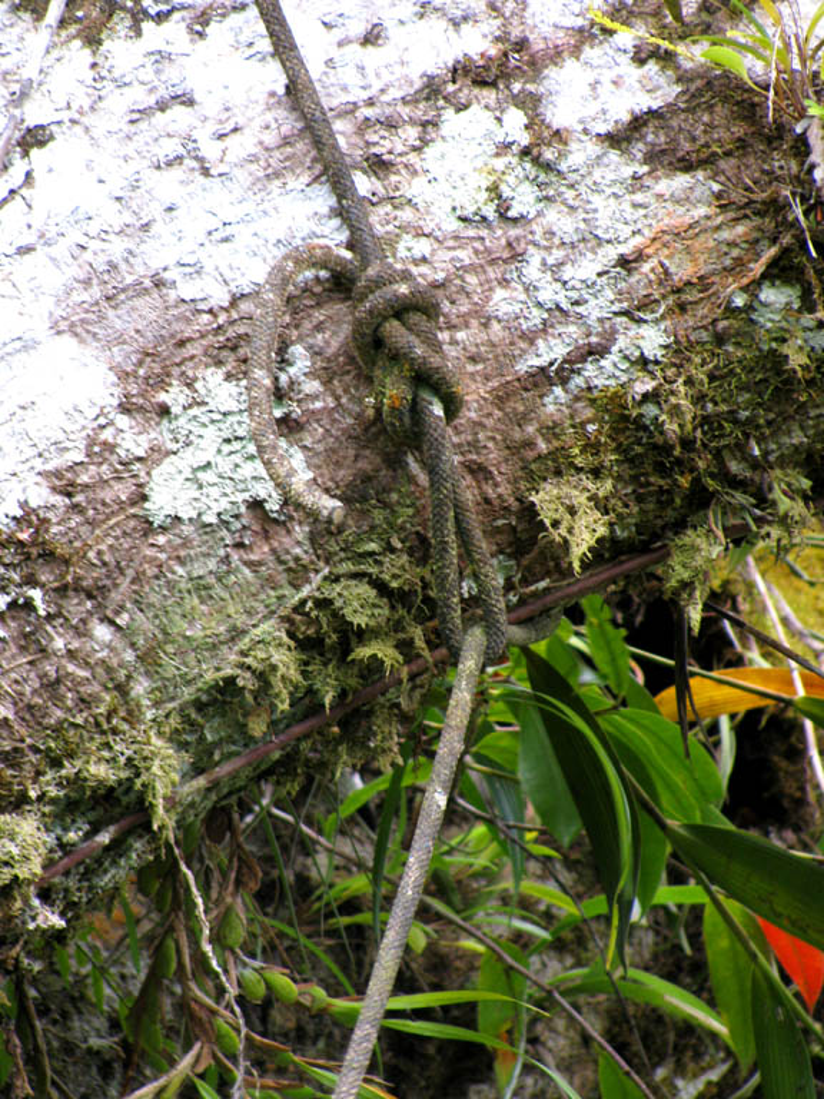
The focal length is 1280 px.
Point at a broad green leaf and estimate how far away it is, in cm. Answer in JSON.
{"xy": [594, 794], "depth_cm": 67.9}
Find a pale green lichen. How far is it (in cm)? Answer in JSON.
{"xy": [208, 457], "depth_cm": 58.5}
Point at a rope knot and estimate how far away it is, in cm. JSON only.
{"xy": [401, 342], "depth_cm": 56.9}
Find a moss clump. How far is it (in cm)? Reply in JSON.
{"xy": [575, 513], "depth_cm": 60.2}
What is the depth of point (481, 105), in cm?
63.0
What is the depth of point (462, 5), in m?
0.65
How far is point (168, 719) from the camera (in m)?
0.57
